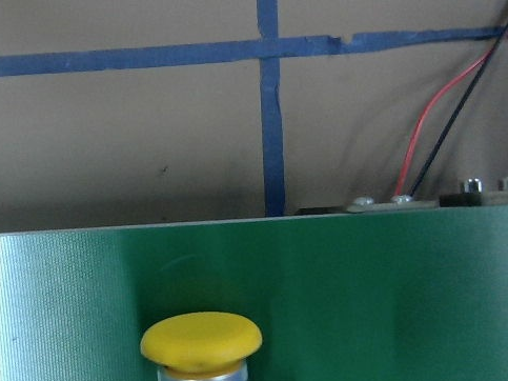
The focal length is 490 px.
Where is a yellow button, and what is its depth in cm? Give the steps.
Pixel: (207, 341)
Endpoints: (141, 347), (260, 340)
Apparent span = sqrt((260 - 141)**2 + (347 - 340)**2) = 119 px
True span ~ 4.1 cm
Distance = focal length * true span / apparent span = 490 * 4.1 / 119 = 16.9 cm
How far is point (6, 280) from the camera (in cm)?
18.1
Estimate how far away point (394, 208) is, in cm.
17.9
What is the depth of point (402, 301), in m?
0.179
